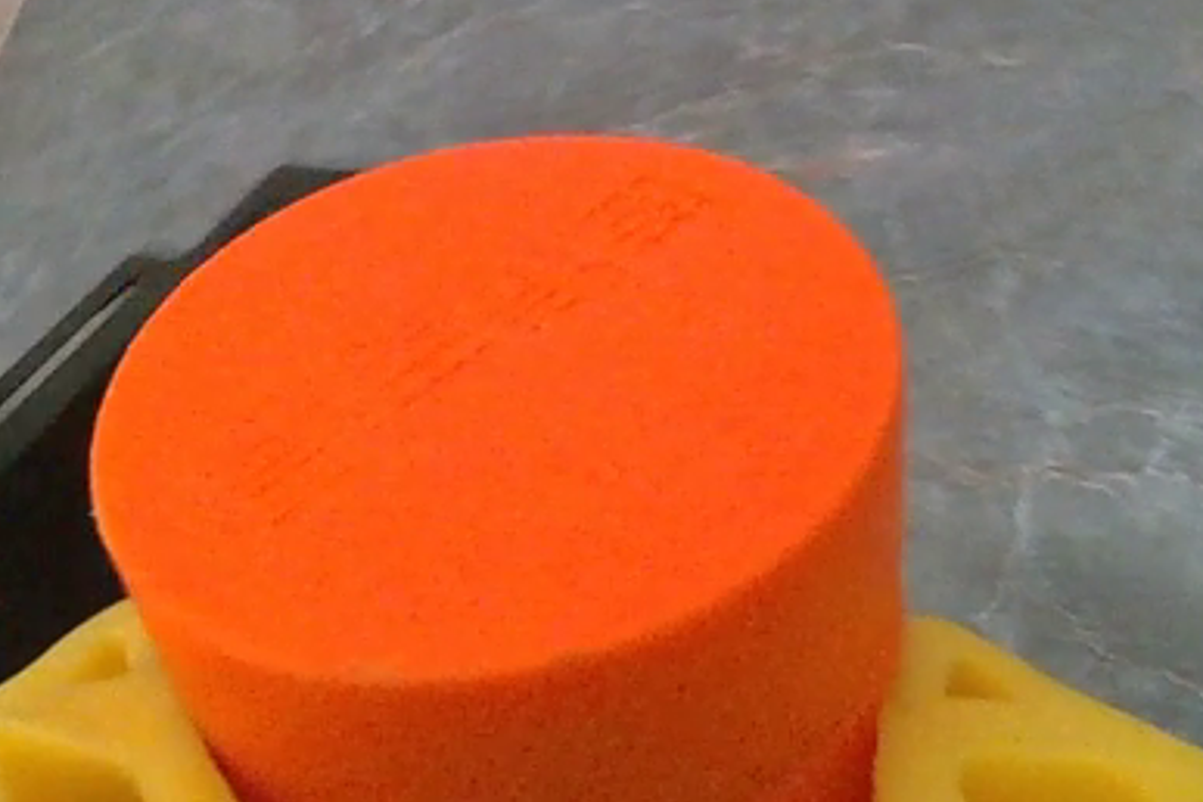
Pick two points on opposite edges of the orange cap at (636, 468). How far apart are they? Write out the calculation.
True span ≈ 4.3 cm
Edge pixels: (148, 626), (902, 383)
Apparent span = √((902 − 148)² + (626 − 383)²) = 792 px
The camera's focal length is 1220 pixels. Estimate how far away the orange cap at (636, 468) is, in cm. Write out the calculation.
Distance = focal length × true span / apparent span = 1220 × 4.3 / 792 = 6.6 cm
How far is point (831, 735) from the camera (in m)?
0.071
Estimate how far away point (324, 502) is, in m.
0.067
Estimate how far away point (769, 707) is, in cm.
6.5
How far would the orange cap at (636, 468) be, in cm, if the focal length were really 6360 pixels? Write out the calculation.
Distance = focal length × true span / apparent span = 6360 × 4.3 / 792 = 34.5 cm
